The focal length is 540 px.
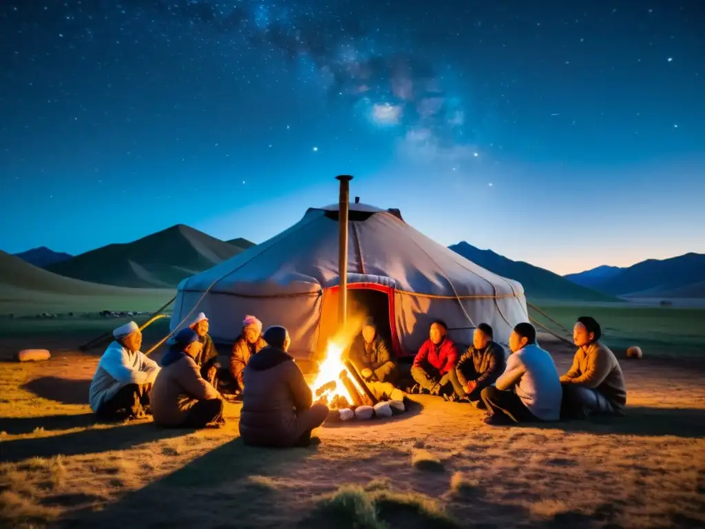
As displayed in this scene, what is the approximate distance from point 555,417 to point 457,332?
3395mm

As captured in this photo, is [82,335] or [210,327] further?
[82,335]

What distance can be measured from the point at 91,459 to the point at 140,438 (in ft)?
2.19

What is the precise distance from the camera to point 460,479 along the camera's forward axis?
343 centimetres

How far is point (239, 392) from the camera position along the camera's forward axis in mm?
6734

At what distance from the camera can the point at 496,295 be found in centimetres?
902

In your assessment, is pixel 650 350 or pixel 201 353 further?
pixel 650 350

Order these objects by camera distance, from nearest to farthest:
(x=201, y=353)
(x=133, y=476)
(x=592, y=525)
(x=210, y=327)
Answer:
(x=592, y=525)
(x=133, y=476)
(x=201, y=353)
(x=210, y=327)

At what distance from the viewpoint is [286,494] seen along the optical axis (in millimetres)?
3201

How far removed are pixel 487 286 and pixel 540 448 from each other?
192 inches

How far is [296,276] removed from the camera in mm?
8156

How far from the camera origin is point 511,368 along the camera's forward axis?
5.00m

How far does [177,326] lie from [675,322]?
84.8ft

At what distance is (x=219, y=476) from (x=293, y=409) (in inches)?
32.7

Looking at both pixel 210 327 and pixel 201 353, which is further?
pixel 210 327

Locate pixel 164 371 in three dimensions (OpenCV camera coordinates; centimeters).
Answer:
(-163, 93, 468)

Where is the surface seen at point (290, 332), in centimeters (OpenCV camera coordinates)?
(-91, 100, 795)

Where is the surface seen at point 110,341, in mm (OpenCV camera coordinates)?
(-5964, 1892, 13320)

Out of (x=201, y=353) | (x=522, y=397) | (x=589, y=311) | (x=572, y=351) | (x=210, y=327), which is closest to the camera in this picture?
(x=522, y=397)

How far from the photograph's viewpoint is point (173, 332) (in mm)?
8641

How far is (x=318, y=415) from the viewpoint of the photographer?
440 centimetres

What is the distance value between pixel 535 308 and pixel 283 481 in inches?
306

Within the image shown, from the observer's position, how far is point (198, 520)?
2850mm
